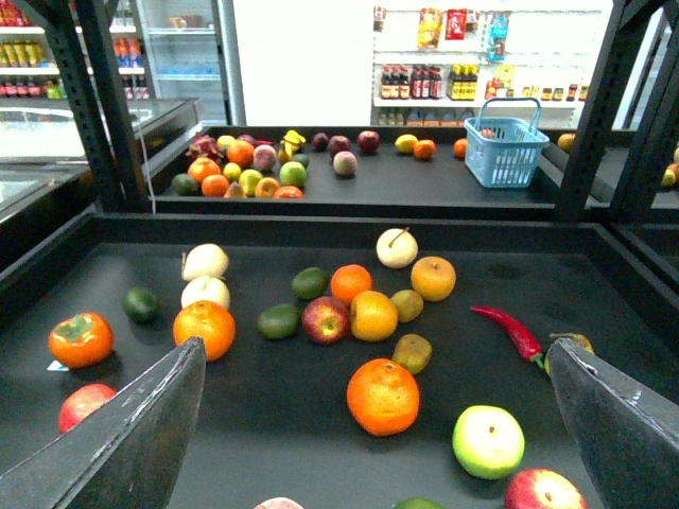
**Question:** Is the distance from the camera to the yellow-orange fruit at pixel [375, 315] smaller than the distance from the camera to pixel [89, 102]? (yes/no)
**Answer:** yes

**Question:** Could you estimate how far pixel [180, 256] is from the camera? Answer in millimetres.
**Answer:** I'd say 972 mm.

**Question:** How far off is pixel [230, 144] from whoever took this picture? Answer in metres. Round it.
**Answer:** 1.63 m or so.

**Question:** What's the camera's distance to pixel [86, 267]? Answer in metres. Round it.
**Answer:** Close to 0.93 m.

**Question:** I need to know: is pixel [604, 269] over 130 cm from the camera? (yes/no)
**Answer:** no

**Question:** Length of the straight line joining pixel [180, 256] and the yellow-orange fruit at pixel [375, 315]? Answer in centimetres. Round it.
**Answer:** About 51 cm, straight-line.

